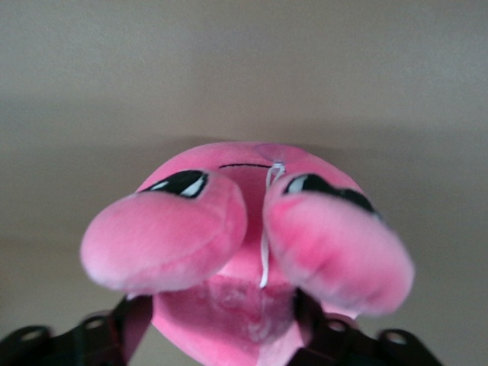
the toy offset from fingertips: 0.7 cm right, then 5.1 cm up, then 5.2 cm back
